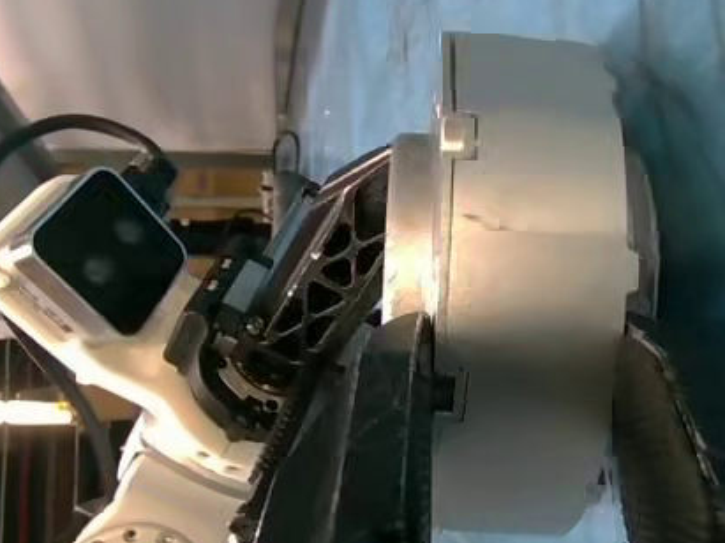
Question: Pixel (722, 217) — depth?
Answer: It's roughly 104 mm from the lens.

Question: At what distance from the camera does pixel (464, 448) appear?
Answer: Roughly 94 mm from the viewpoint.

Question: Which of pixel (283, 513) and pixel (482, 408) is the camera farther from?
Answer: The more distant is pixel (482, 408).

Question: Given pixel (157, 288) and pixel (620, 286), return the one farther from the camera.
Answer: Looks like pixel (157, 288).

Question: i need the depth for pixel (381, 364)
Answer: That's 80 mm.

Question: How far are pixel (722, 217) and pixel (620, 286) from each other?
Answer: It comes to 32 mm.

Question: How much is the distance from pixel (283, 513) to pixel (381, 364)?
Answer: About 21 mm.

